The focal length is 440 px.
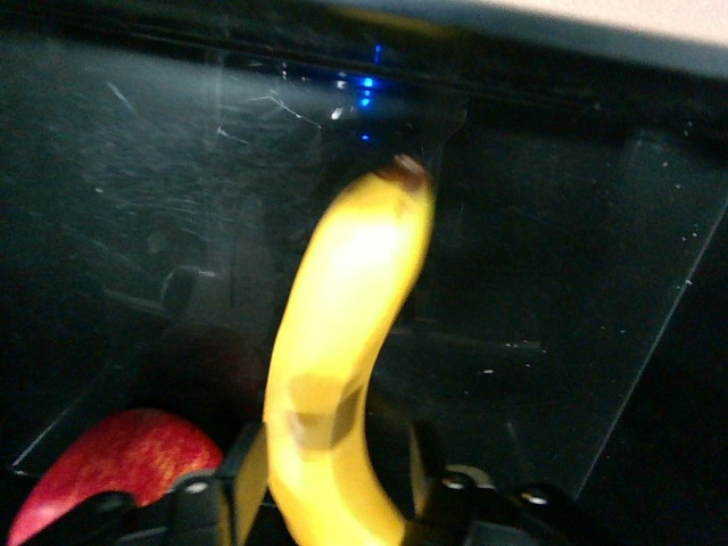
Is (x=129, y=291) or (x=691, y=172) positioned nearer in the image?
(x=691, y=172)

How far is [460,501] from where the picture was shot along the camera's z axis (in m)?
0.107

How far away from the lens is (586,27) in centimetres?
12.4

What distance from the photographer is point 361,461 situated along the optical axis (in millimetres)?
162

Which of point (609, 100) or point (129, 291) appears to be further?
point (129, 291)

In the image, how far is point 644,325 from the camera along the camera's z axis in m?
0.185

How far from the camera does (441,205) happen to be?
16.5 cm

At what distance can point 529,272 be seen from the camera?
17.6 centimetres

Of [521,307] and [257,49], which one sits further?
[521,307]

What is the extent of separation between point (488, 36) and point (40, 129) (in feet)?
0.515

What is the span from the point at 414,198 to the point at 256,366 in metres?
0.111

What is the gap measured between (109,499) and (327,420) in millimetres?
66

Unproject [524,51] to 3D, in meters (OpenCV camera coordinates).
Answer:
(0.048, -0.069, 0.134)

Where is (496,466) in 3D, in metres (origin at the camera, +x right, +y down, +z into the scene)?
(0.065, 0.096, 0.222)

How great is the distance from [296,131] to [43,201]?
0.339 ft

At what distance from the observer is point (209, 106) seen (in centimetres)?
15.2

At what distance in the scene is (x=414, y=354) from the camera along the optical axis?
19.4 cm

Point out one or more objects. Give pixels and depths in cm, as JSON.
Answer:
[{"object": "banana", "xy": [347, 330], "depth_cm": 13.7}, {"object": "apple", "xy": [108, 472], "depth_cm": 16.5}]
